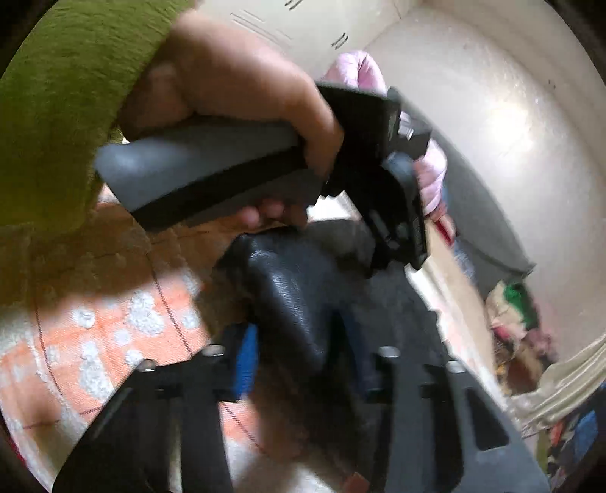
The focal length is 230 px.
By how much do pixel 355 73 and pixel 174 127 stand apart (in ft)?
3.366

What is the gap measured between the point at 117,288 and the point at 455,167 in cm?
218.3

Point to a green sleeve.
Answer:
(64, 95)

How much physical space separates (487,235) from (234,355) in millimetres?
2100

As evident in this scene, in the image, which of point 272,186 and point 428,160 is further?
point 428,160

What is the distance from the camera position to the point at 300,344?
10.1cm

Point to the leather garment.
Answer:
(292, 281)

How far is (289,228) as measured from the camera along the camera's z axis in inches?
5.73

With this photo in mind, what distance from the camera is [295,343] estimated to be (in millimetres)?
102

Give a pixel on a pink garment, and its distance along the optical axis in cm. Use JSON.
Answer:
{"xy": [364, 72], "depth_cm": 83.3}

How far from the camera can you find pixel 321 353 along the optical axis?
100mm

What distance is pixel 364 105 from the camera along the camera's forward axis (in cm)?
7.9

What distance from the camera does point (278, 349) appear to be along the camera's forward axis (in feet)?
0.362

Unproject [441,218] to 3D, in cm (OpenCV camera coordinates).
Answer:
(100.3, -21.9, 144.7)

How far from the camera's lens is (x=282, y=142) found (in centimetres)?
9.0

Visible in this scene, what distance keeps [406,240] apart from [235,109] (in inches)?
4.74

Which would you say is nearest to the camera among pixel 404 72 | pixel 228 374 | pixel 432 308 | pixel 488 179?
pixel 228 374

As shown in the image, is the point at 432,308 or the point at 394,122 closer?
the point at 394,122

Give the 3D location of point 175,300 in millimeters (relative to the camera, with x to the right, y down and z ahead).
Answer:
(-70, 28, 112)

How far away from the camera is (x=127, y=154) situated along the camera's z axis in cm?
5.3
